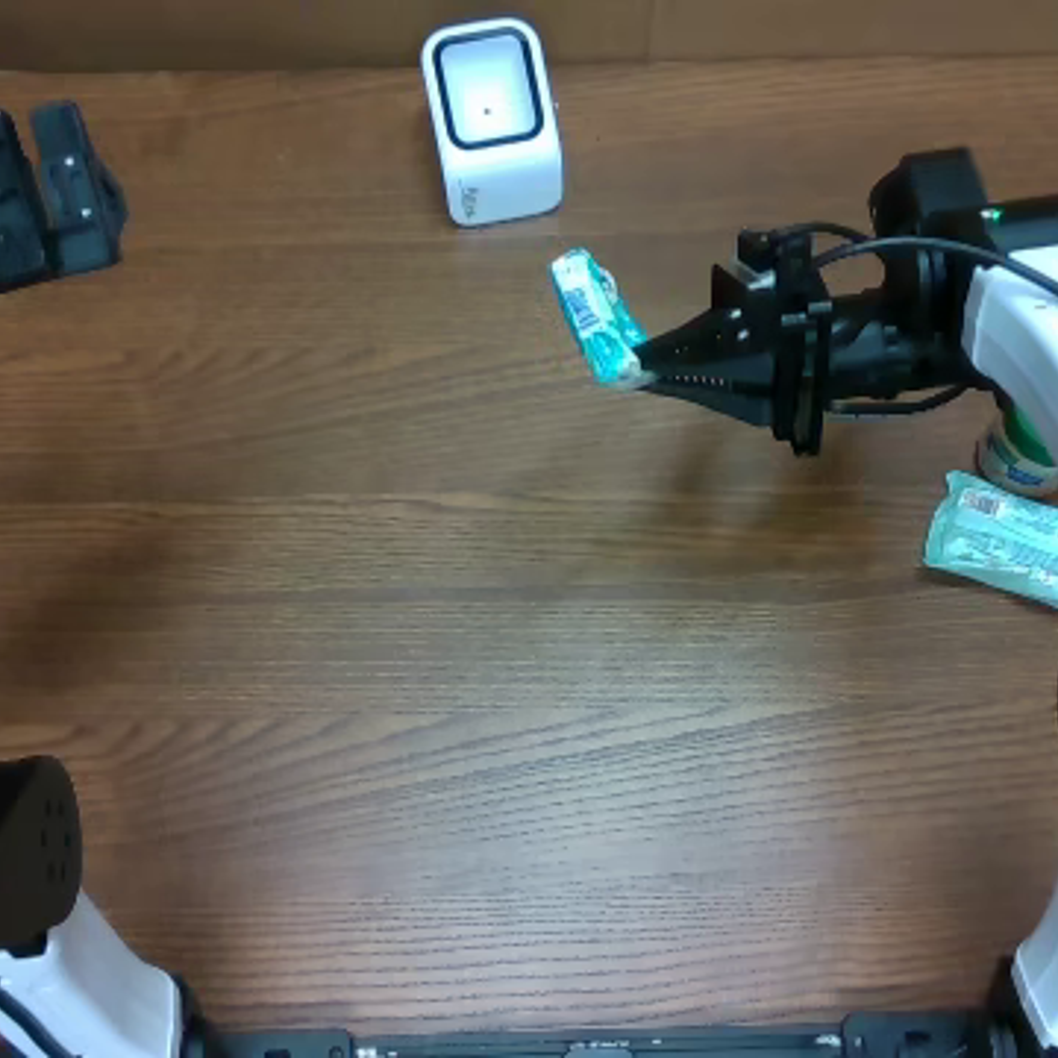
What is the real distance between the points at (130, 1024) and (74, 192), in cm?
38.0
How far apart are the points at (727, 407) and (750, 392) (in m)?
0.015
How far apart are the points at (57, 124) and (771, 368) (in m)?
0.364
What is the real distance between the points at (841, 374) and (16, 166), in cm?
41.9
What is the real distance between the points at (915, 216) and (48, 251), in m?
0.455
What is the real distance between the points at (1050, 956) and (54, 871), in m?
0.470
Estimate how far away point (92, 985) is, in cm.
58.6
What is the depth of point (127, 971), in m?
0.639
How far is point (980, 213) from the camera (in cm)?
65.0
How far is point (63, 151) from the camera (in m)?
0.543
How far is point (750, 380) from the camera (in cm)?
71.1
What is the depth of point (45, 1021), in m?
0.567
